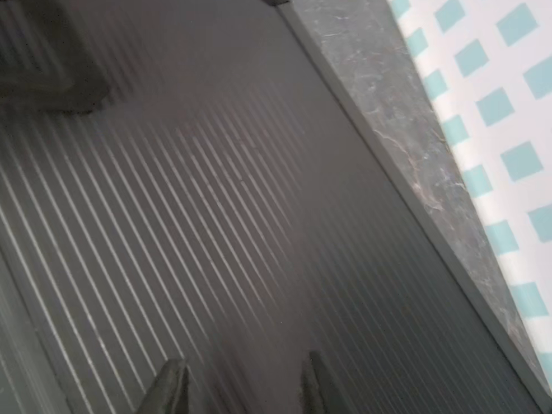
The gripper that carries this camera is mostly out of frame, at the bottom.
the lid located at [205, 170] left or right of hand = left
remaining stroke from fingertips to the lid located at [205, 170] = 0.081 m
